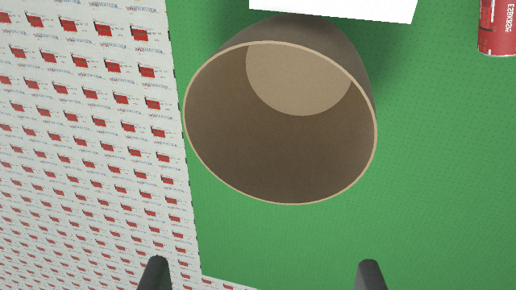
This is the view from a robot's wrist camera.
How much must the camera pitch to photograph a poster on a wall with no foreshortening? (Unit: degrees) 50
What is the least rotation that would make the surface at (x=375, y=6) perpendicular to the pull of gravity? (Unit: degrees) 0
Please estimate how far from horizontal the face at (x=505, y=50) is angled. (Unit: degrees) 19
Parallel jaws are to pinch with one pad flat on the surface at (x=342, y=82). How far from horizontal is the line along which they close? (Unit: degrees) 90
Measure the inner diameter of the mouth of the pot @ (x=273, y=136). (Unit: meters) 0.242
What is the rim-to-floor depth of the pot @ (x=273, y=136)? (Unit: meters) 0.199
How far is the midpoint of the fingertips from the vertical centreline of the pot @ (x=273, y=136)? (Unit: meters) 0.173
